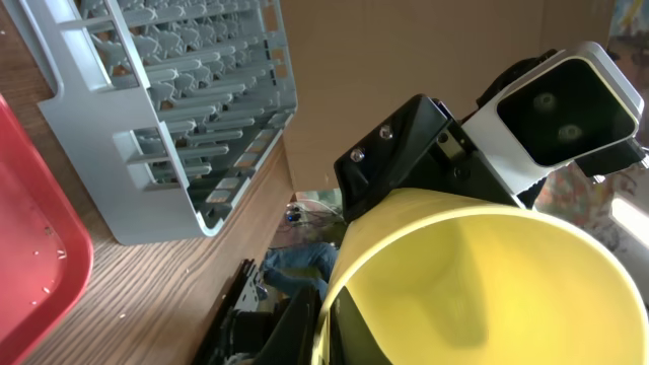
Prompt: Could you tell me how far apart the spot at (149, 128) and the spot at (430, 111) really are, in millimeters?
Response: Approx. 239 millimeters.

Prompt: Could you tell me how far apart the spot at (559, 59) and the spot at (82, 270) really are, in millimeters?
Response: Approx. 370 millimeters.

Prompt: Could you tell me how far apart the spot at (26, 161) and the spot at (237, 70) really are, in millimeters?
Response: Approx. 379 millimeters.

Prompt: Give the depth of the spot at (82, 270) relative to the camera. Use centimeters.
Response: Approx. 28.6 centimeters.

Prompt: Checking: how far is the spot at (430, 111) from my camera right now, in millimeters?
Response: Approx. 153 millimeters.

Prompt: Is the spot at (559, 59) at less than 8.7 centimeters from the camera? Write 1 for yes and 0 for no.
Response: 0

